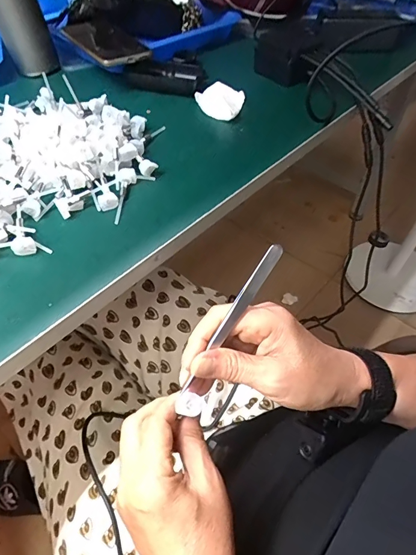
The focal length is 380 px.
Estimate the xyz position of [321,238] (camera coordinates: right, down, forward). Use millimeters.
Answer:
(384, -131, 1279)

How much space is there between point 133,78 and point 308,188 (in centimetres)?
96.4

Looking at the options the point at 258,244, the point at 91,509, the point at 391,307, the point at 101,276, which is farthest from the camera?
the point at 258,244

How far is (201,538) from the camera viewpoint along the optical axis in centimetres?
22.6

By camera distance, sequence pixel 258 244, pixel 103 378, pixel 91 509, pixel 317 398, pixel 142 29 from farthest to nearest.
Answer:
pixel 258 244 > pixel 142 29 > pixel 103 378 > pixel 91 509 > pixel 317 398

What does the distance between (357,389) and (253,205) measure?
1100 millimetres

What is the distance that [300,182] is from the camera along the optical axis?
54.62 inches

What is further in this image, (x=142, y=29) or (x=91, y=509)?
(x=142, y=29)

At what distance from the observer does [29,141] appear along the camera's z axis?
1.314ft

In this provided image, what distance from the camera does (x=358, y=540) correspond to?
22.3cm

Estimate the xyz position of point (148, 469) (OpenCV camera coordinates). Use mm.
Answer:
(-37, 119, 235)

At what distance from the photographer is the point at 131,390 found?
497 millimetres

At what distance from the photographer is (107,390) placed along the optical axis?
19.15 inches

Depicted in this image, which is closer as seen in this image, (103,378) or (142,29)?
(103,378)

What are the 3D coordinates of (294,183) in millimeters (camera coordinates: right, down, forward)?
(321, -348, 1413)

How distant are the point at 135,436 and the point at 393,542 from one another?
164mm

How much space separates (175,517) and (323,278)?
1048 mm

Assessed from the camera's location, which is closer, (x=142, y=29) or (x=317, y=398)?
(x=317, y=398)

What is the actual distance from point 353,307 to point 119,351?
2.657 ft

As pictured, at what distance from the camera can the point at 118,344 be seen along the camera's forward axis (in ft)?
1.67

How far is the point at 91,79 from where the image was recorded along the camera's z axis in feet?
1.85

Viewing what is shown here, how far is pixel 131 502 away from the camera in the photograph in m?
0.23

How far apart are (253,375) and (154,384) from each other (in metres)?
0.27
